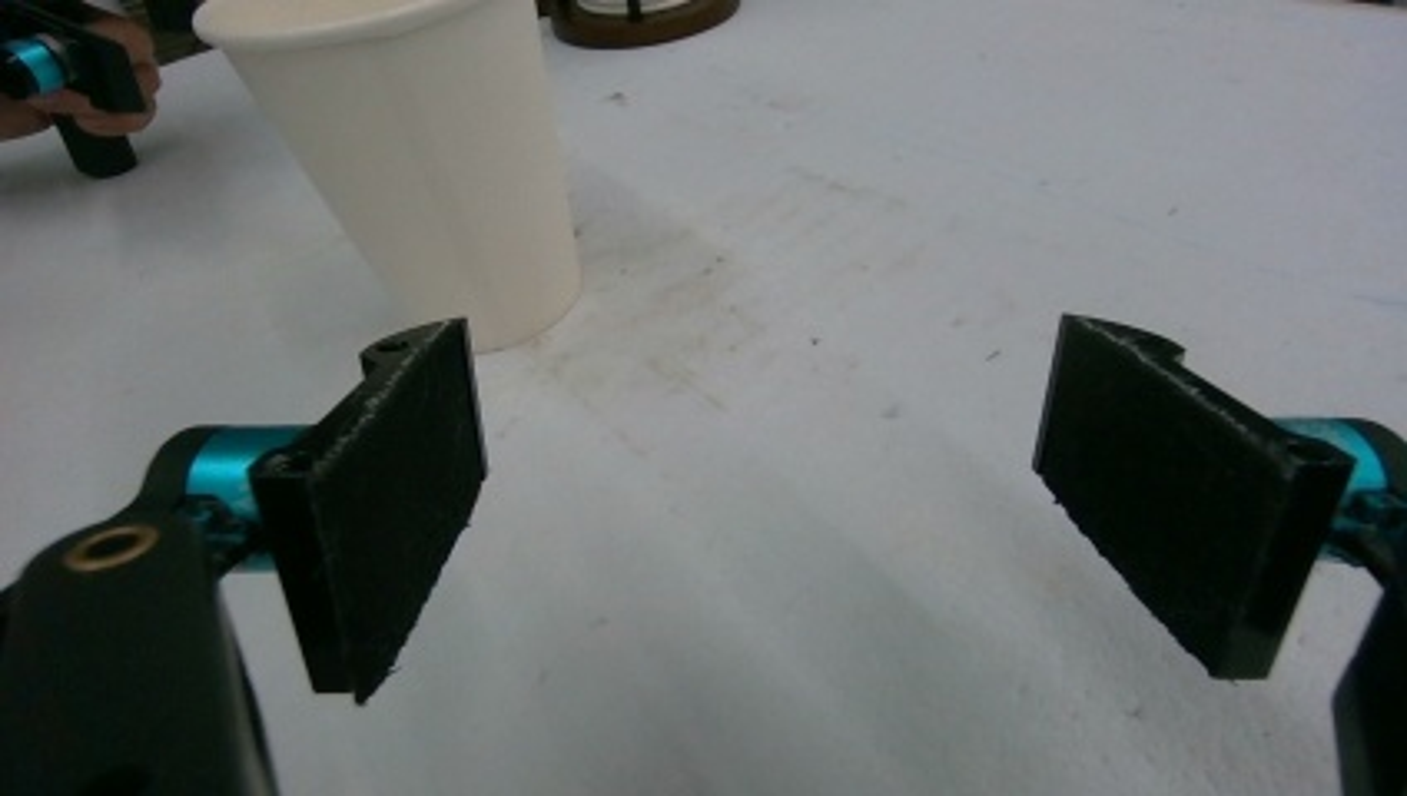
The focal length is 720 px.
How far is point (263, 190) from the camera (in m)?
0.302
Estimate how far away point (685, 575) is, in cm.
14.4
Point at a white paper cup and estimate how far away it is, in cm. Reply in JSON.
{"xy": [396, 84], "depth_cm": 14.4}
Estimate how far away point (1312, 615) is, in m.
0.121
